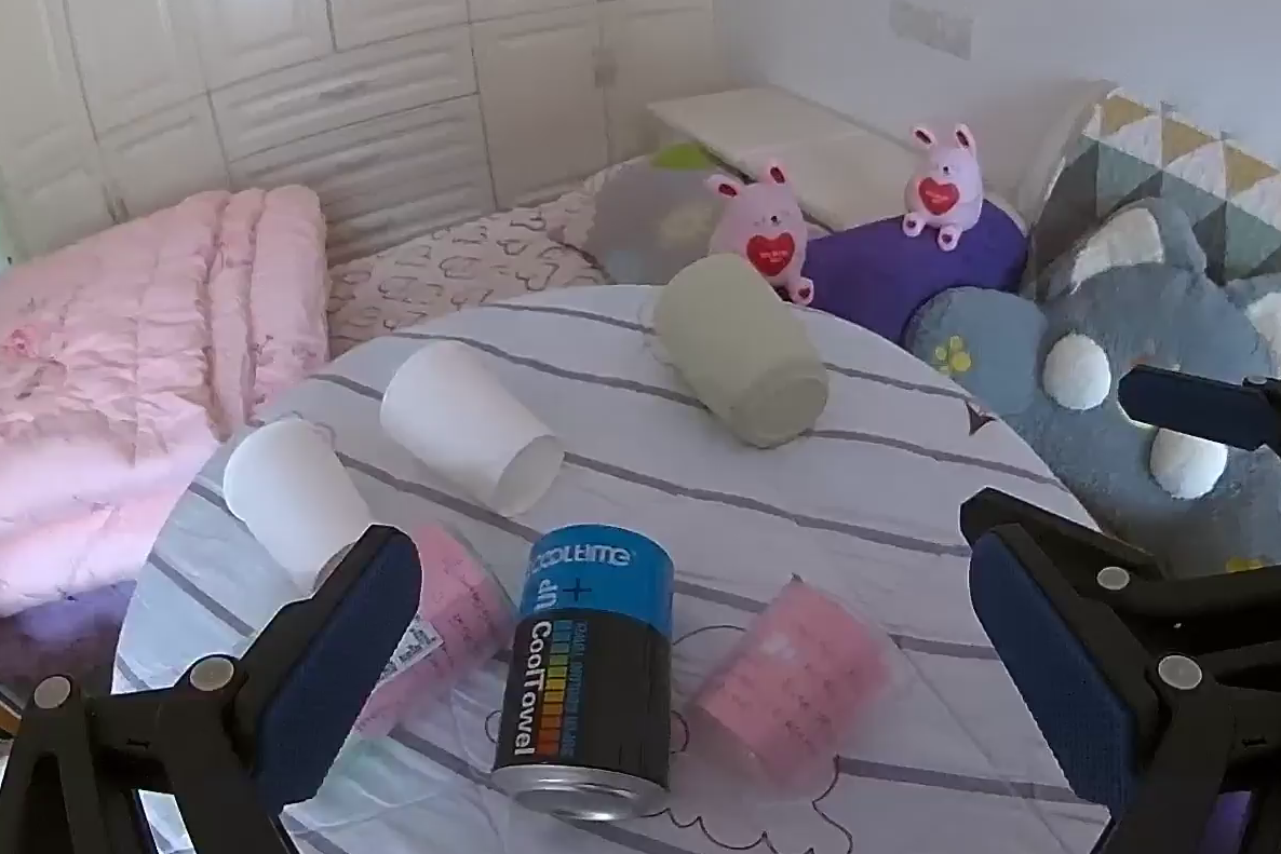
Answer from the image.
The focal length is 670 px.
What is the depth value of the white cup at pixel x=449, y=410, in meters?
0.327
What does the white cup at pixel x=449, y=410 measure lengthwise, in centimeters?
10.2
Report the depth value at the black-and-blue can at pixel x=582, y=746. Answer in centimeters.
18.6
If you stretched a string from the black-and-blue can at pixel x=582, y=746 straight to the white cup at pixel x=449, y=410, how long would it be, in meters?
0.192
